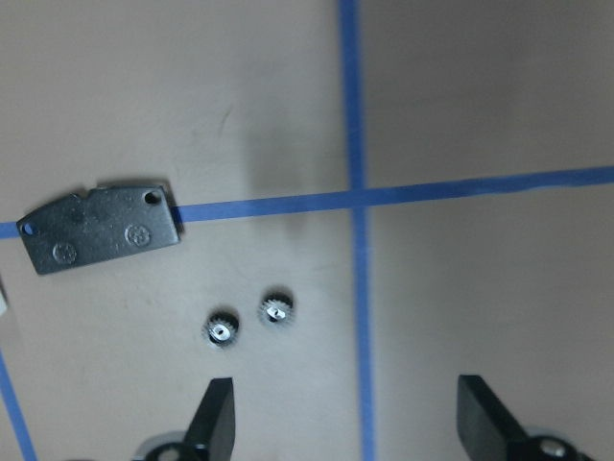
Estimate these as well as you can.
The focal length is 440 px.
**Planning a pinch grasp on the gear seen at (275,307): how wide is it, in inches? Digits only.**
0.8

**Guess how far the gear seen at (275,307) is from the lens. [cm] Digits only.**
27.1

